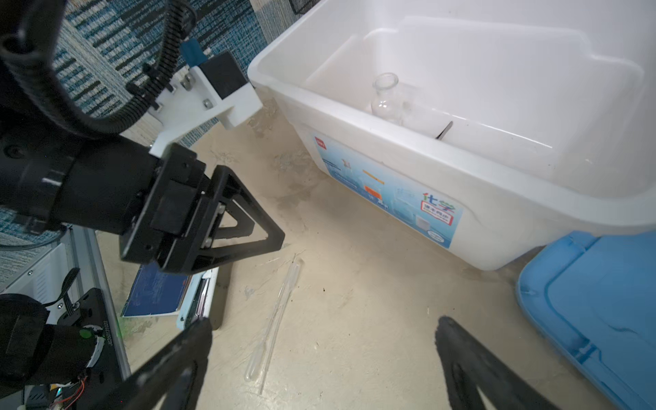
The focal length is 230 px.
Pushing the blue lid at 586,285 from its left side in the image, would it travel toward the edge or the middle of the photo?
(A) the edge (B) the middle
(A) the edge
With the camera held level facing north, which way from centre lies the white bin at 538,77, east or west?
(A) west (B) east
(B) east
